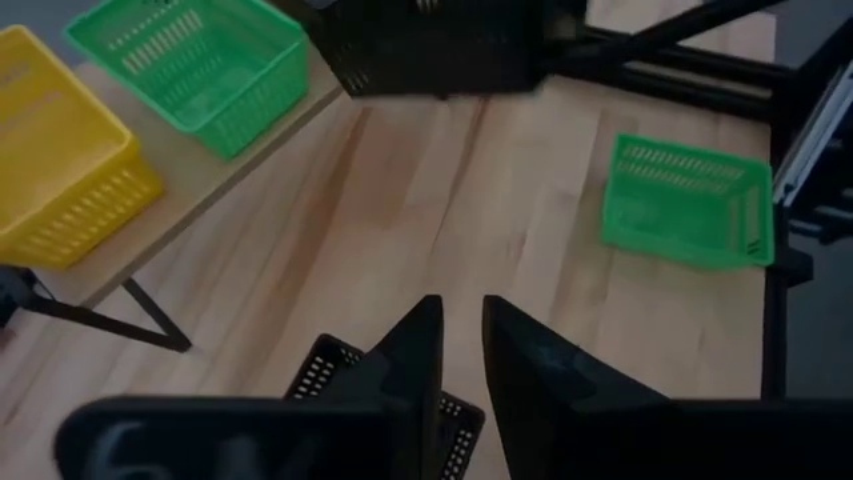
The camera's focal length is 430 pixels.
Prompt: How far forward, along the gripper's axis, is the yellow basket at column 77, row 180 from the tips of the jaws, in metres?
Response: 0.155

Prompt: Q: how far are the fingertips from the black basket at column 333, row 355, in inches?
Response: 11.7

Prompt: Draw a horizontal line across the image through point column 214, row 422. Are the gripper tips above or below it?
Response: above

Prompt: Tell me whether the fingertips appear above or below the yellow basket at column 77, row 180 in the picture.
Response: below

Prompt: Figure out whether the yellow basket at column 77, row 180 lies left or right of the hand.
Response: left

